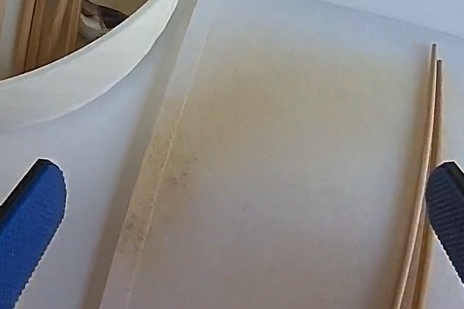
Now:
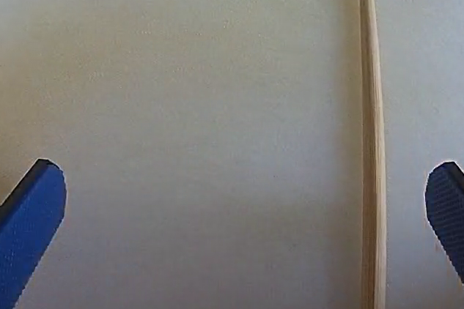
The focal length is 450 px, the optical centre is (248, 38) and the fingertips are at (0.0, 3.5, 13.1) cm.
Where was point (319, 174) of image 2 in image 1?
[381, 214]
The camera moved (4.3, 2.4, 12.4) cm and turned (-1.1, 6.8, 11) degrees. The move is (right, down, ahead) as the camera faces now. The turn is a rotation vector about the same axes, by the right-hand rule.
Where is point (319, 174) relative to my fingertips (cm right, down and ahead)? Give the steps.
Match in image 1: (381, 214)
Lens distortion: too large to triangulate
Estimated depth ≈ 13.7 cm
Right of the camera ≈ 2.3 cm
Down from the camera ≈ 4.3 cm
From the fingertips = (right, down, depth) − fingertips = (2.3, 4.3, 13.7) − (0.0, 3.5, 13.1) = (2.3, 0.8, 0.6) cm
Between the fingers? maybe
